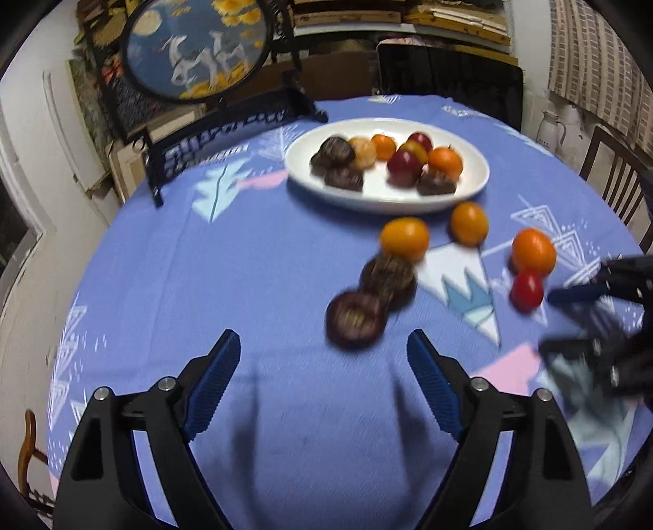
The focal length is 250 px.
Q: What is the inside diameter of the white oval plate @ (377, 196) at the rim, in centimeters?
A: about 24cm
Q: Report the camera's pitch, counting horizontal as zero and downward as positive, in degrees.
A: about 49 degrees
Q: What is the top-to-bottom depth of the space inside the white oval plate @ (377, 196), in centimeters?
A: about 3cm
